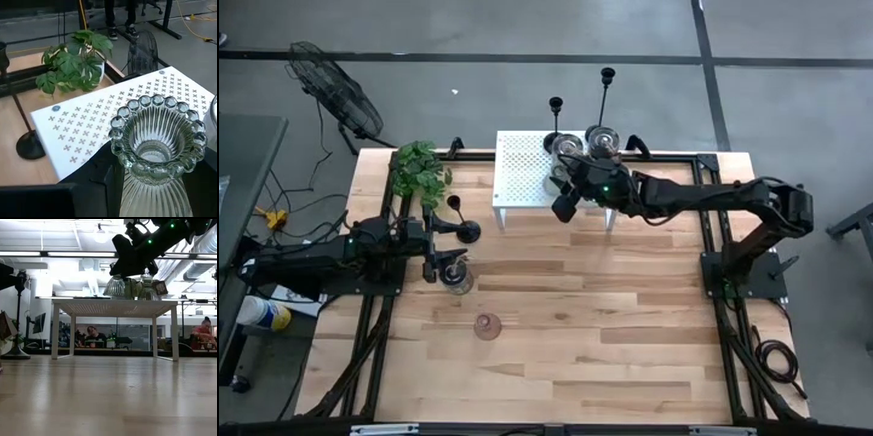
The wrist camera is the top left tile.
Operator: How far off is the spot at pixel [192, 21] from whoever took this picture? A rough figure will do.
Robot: 3.2 m.
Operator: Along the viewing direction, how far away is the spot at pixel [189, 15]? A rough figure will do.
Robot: 3.2 m.
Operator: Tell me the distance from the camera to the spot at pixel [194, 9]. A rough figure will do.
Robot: I'd estimate 3.4 m.
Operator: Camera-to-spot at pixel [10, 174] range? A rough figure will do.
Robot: Depth: 0.4 m.
